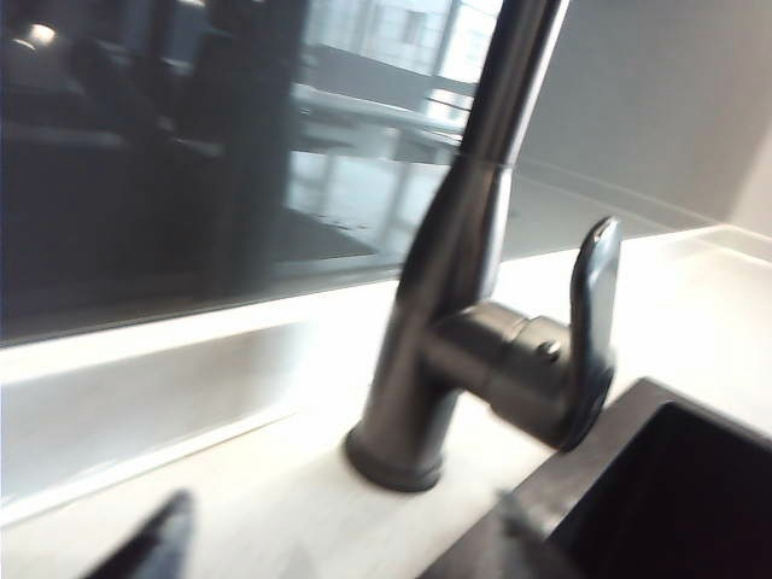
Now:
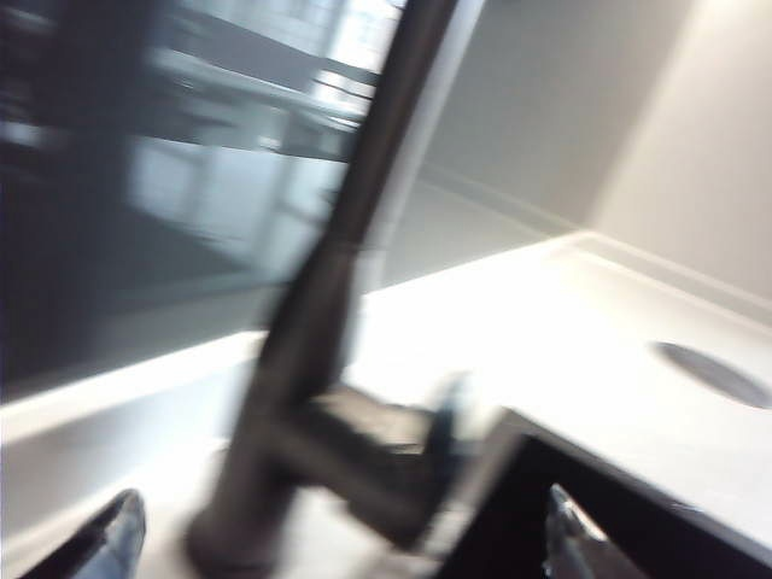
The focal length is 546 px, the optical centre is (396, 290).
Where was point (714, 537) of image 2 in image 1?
out of view
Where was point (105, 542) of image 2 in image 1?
on the gripper
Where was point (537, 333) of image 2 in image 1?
[673, 318]
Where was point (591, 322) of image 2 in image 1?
[735, 312]
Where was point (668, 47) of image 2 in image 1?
out of view
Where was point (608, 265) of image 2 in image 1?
[754, 262]
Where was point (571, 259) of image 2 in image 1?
[710, 255]
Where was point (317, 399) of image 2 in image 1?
[463, 307]
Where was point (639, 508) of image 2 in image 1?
out of view
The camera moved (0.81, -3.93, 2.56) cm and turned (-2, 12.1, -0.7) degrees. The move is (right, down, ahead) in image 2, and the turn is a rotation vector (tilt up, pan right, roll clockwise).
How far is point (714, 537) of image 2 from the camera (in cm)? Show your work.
Match in image 1: out of view, so can't triangulate
Depth: about 36.0 cm
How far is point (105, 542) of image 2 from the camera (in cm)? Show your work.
Match in image 1: it moves with the camera, so can't triangulate
Depth: about 8.1 cm
